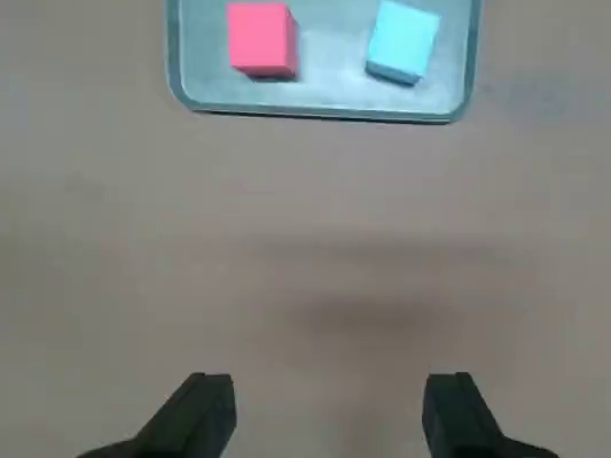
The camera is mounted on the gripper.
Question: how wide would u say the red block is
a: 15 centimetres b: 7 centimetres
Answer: b

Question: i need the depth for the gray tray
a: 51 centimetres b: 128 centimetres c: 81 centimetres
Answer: a

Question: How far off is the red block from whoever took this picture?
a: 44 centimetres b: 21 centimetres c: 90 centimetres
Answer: a

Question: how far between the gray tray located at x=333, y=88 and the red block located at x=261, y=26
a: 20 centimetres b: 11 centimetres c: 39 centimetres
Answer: b

